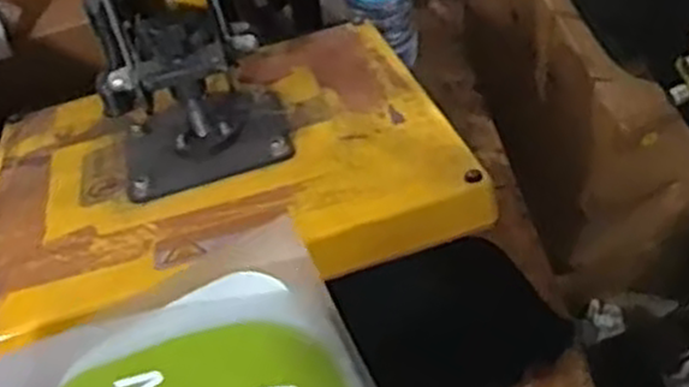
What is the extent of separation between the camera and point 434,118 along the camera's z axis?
720 millimetres

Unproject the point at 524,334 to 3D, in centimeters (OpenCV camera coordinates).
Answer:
(19.2, 15.0, 91.5)

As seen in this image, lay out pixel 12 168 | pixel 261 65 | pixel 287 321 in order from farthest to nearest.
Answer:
1. pixel 261 65
2. pixel 12 168
3. pixel 287 321

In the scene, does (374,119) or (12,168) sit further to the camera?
(12,168)

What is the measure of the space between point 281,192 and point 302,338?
0.259 meters

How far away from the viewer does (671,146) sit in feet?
3.477

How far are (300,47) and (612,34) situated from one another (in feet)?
1.118

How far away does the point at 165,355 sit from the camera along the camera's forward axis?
0.429m

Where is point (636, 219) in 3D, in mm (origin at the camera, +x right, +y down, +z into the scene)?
(427, 37, 1255)

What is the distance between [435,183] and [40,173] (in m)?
0.372

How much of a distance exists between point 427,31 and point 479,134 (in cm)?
15.8

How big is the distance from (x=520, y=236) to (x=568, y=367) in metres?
0.169

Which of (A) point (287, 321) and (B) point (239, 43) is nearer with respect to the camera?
(A) point (287, 321)

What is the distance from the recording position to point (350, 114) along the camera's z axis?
29.77 inches

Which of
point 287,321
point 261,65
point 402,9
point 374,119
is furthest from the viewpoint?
point 402,9

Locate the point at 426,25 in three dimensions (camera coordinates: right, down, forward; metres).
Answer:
(0.106, -0.214, 1.139)

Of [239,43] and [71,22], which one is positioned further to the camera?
[71,22]

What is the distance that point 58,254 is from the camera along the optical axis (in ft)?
2.211

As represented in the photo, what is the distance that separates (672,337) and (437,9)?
23.86 inches

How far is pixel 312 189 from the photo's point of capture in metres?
0.670

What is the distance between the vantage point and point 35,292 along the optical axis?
2.051 ft

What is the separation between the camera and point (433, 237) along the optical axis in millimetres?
633

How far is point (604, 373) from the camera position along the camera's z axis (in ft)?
4.466
